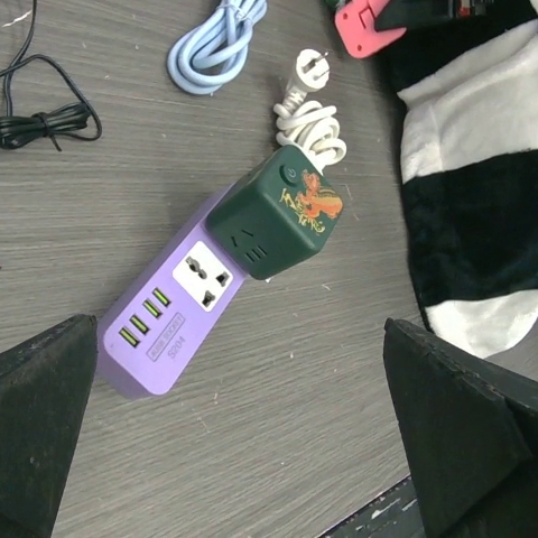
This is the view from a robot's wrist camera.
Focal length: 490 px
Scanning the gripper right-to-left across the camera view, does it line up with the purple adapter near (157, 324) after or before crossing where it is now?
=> after
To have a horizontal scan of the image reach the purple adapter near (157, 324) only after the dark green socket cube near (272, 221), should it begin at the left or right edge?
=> right
